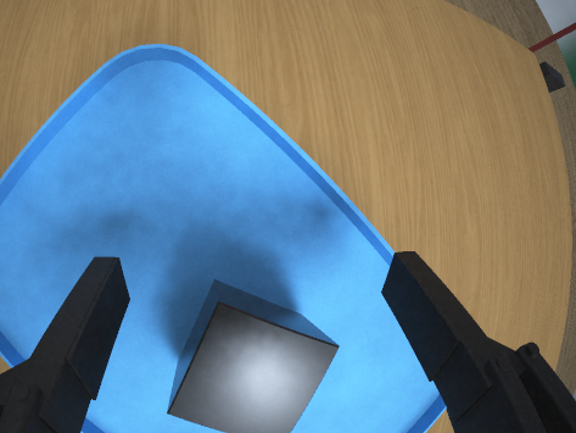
i need the depth for the tray located at x=175, y=231
Approx. 13.1 cm
Going by depth from the camera, is point x=158, y=266 the nearer one relative to the block located at x=249, y=366?
No
Say whether point x=191, y=173 is located less than 20 cm from the camera that shot this.
Yes
